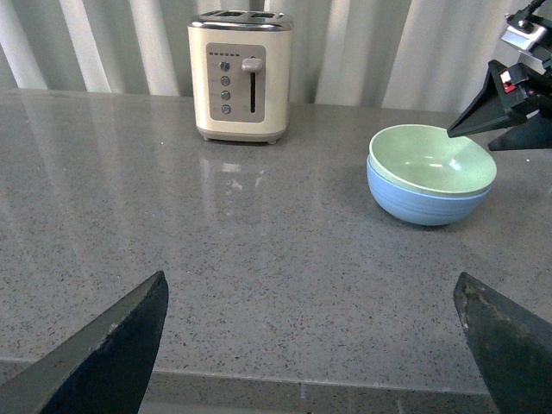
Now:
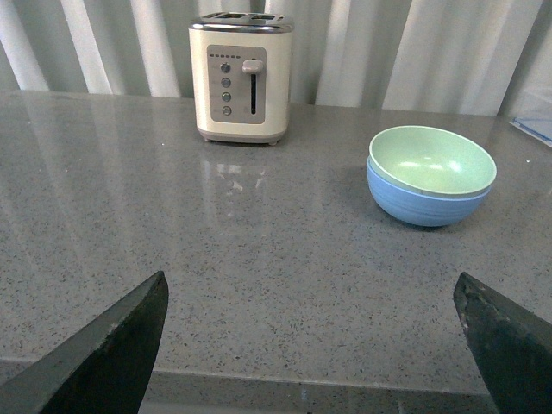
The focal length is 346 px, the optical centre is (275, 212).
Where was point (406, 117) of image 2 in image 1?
[406, 116]
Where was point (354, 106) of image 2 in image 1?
[353, 105]
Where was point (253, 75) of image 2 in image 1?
[252, 73]
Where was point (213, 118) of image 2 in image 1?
[212, 117]
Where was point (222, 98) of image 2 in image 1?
[222, 97]
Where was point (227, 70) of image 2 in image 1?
[226, 68]
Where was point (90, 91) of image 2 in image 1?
[89, 90]
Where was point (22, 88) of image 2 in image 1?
[20, 86]
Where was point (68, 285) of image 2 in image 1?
[66, 285]
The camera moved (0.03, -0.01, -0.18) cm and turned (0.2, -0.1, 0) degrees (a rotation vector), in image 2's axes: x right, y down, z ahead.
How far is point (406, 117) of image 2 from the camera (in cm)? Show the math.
Same point in image 1: (406, 116)
Lens distortion: small
With the camera's turn undone = (406, 116) rotated by (-0.2, 0.1, 0) degrees = (407, 117)
Disparity in x = 407 − 406 = 1 px, too small to triangulate
Depth by eye ≈ 74.7 cm
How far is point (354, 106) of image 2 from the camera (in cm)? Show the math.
Same point in image 1: (353, 105)
Lens distortion: small
With the camera's turn undone = (353, 105) rotated by (-0.2, 0.1, 0) degrees = (354, 106)
Disparity in x = 354 − 354 = 0 px, too small to triangulate
Depth by eye ≈ 79.5 cm
